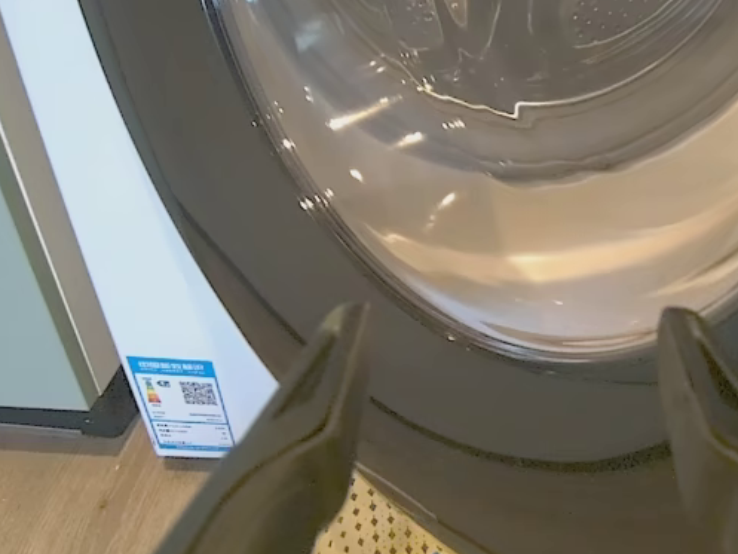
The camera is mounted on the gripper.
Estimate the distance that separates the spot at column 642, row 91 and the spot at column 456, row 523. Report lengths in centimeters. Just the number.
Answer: 25.7
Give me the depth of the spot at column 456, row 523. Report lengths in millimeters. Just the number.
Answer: 321
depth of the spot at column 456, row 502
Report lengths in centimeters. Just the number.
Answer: 31.8
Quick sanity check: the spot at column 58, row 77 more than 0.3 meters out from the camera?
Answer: yes
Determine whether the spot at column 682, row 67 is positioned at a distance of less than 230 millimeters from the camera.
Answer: no
